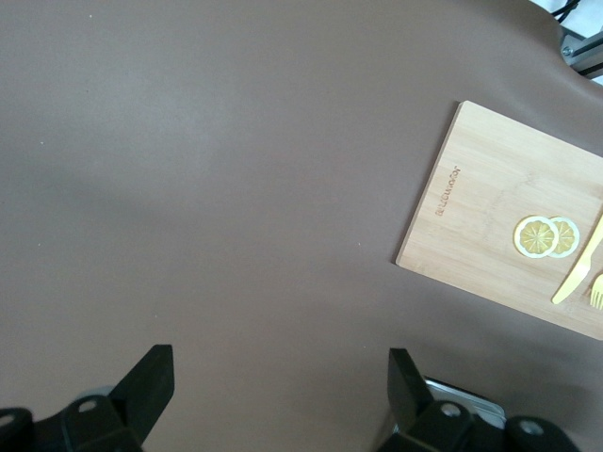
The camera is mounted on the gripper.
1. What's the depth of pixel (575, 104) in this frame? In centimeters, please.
50.4 centimeters.
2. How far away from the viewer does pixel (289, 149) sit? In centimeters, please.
49.6 centimeters.
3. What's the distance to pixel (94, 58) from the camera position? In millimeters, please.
472 millimeters.
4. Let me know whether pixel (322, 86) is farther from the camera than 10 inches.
Yes.
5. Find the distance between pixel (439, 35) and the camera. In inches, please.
19.2 inches.
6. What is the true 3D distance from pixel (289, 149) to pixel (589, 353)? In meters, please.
0.540 meters.
